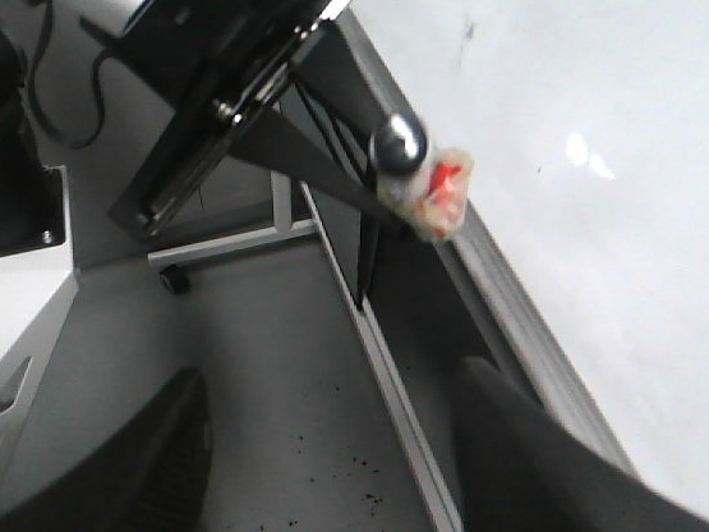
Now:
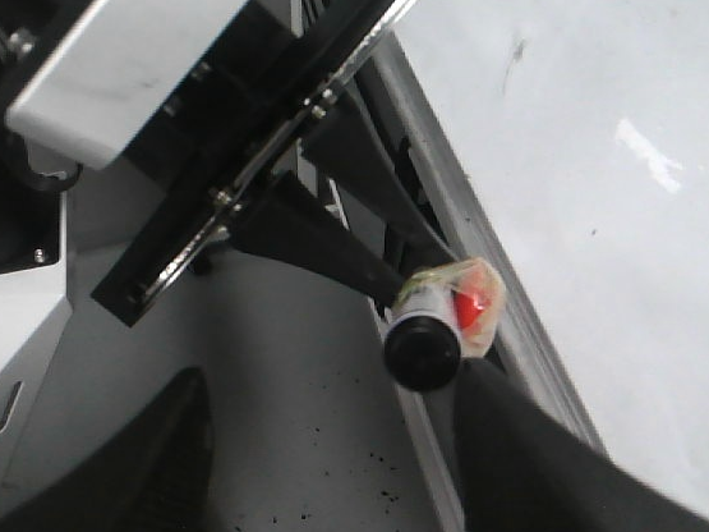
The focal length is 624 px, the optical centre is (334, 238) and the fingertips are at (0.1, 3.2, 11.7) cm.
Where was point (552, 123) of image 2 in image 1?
[500, 87]
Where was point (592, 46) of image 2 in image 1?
[529, 21]
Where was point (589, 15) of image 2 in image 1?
out of view
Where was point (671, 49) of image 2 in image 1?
[592, 16]
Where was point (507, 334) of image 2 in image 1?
[473, 263]
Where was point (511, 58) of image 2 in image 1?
[464, 37]
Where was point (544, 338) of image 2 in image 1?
[503, 262]
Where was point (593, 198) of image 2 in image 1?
[537, 143]
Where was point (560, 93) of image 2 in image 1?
[505, 62]
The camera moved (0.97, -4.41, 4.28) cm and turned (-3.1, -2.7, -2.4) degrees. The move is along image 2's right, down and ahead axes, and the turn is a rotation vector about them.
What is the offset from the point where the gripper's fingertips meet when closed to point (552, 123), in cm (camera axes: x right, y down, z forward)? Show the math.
Same point in image 1: (500, 87)
Lens distortion: small
With the camera's turn undone = (500, 87) rotated by (3.1, 2.7, 2.4) degrees = (542, 56)
Parallax in y = 56 - 123 = -67 px
Pixels from centre = 56 - 238 = -182 px
Depth = (focal length · move down - pixels from centre · move ahead) / parallax = (624 · (-4.41) - (-182) · 4.28) / (-67) = (-2751.84 - (-778.96)) / (-67) = -1972.88 / (-67) = 29.4 cm
Right of the camera = (x - centre x) · depth / focal length = (552 - 334) · 29.4 / 624 = 10.3 cm
Down from the camera = (y - centre y) · depth / focal length = (123 - 238) · 29.4 / 624 = -5.4 cm
From the fingertips = (right, down, depth) - fingertips = (10.3, -5.4, 29.4) - (0.1, 3.2, 11.7) = (10.2, -8.6, 17.7) cm
Would closing now pinch that exact spot? no
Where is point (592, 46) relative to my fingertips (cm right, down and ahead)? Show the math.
Same point in image 1: (529, 21)
Lens distortion: small
With the camera's turn undone = (529, 21) rotated by (3.1, 2.7, 2.4) degrees = (576, -12)
Parallax in y = -12 - 46 = -58 px
Pixels from centre = -12 - 238 = -250 px
Depth = (focal length · move down - pixels from centre · move ahead) / parallax = (624 · (-4.41) - (-250) · 4.28) / (-58) = (-2751.84 - (-1070)) / (-58) = -1681.84 / (-58) = 29.0 cm
Right of the camera ≈ 11.8 cm
Down from the camera ≈ -8.8 cm
From the fingertips = (right, down, depth) - fingertips = (11.8, -8.8, 29.0) - (0.1, 3.2, 11.7) = (11.7, -12.0, 17.3) cm
Would closing now pinch that exact spot? no
